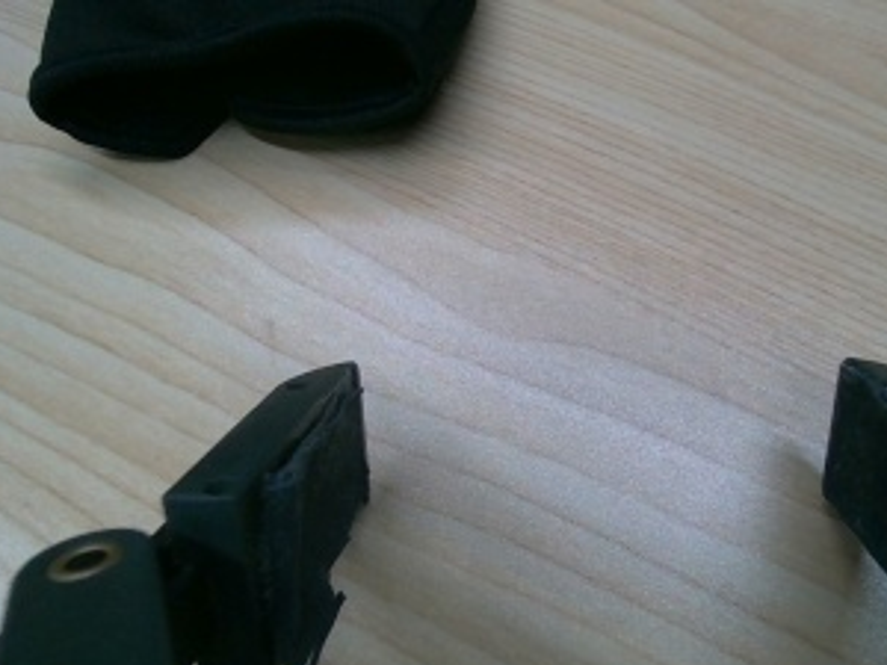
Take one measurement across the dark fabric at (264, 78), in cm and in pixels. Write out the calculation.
True span ≈ 7.9 cm
Opposite edges: (34, 78), (442, 78)
Span in the image = 442 − 34 = 408 px
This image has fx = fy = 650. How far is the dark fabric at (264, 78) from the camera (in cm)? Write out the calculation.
Distance = focal length × true span ÷ span in the image = 650 × 7.9 ÷ 408 = 12.6 cm
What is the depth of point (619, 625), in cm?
9.7
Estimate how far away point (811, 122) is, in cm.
15.0
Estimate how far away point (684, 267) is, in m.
0.129
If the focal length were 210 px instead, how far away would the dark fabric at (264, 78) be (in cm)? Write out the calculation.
Distance = focal length × true span ÷ span in the image = 210 × 7.9 ÷ 408 = 4.1 cm
